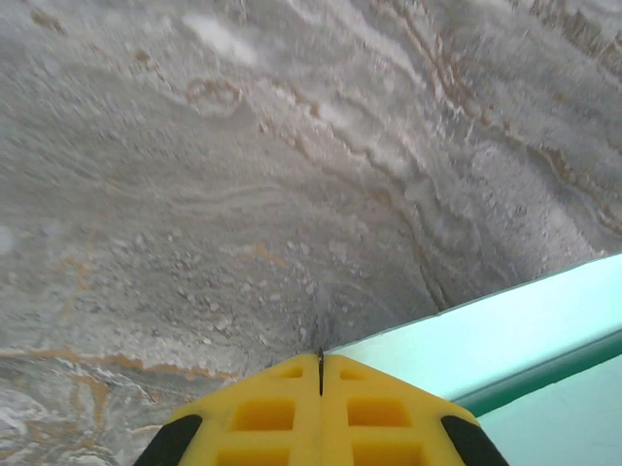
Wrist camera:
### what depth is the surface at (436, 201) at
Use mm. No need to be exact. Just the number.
190

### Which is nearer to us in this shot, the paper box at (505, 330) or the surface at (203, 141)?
paper box at (505, 330)

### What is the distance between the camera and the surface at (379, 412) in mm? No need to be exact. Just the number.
71

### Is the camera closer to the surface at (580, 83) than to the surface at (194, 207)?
no

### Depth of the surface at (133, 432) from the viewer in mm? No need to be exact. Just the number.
136

